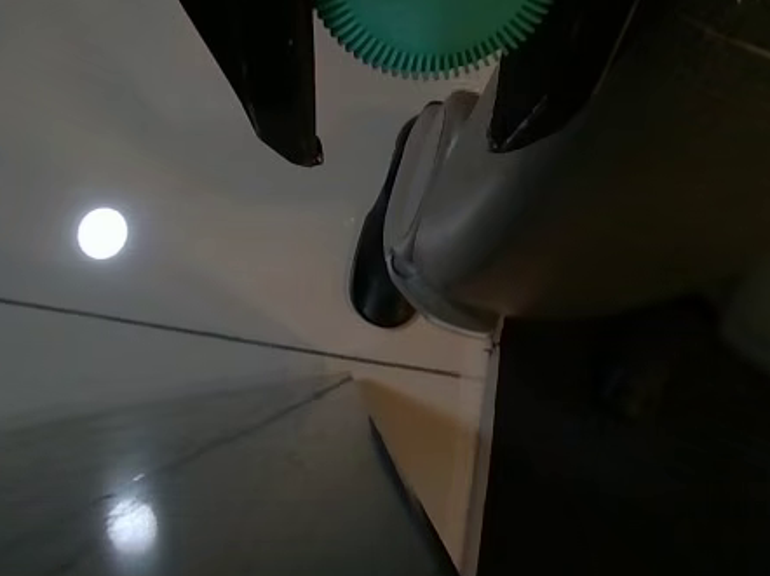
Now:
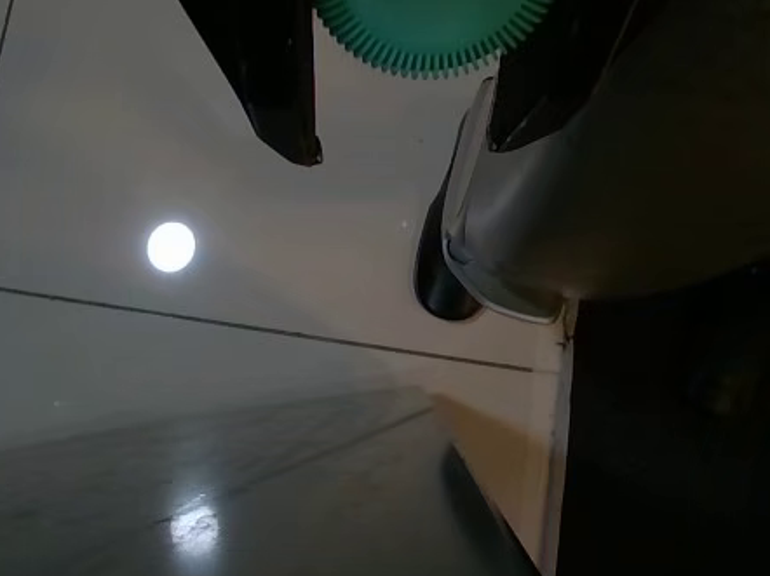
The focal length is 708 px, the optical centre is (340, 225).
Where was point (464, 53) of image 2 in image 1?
on the gripper
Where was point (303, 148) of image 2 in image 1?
on the gripper
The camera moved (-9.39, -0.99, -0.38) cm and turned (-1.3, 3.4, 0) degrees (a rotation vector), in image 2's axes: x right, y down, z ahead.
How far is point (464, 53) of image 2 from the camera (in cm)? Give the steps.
Match in image 1: it moves with the camera, so can't triangulate
Depth ≈ 8.4 cm
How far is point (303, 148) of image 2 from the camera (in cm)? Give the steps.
Match in image 1: it moves with the camera, so can't triangulate
Depth ≈ 9.8 cm
